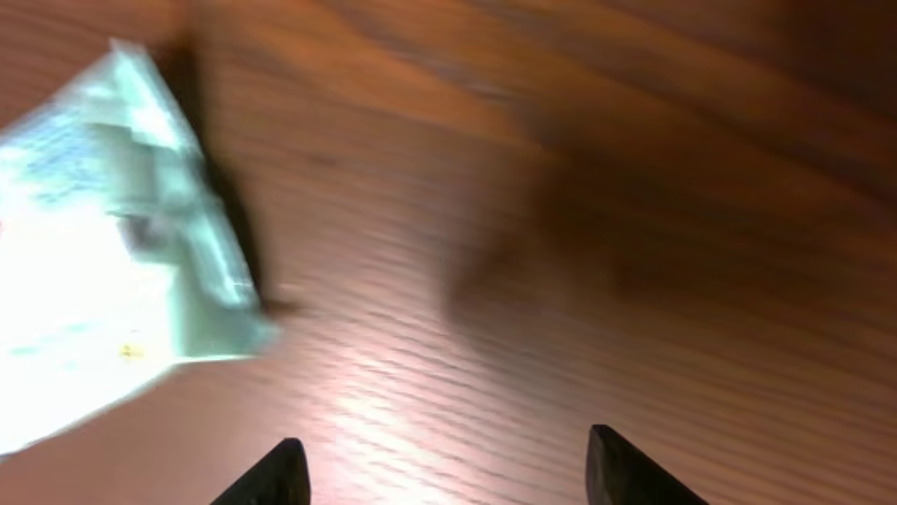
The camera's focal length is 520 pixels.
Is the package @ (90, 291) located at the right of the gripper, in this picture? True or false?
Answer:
False.
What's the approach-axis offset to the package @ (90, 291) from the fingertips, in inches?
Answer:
About 1.7 inches.
